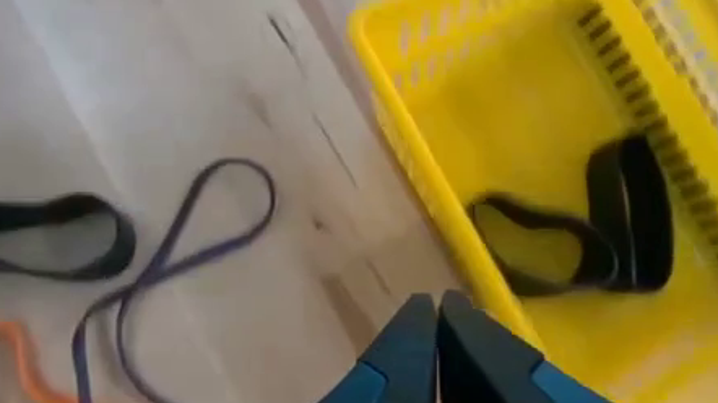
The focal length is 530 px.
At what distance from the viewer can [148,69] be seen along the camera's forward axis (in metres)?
0.192

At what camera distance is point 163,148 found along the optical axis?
18.7cm

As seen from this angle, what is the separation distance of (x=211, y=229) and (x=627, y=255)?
14.4 centimetres

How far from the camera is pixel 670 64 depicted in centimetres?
17.8

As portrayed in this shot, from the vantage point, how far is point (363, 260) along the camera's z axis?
0.616 feet

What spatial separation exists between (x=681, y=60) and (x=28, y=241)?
22.4 centimetres

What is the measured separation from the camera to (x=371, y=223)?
190 millimetres

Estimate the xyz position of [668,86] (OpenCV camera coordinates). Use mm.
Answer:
(110, -41, 182)

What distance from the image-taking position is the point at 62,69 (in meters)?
0.189

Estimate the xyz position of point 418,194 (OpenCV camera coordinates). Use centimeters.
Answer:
(2.2, -0.3, 19.4)

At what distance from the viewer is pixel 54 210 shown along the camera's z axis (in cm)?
16.7

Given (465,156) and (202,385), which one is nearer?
(202,385)

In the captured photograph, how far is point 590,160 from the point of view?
0.198 meters

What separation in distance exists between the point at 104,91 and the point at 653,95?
0.195m

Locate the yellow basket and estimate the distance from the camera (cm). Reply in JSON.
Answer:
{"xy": [707, 125], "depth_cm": 17.5}

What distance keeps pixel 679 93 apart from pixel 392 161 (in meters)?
0.104

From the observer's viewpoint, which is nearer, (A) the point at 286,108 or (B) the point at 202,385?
(B) the point at 202,385
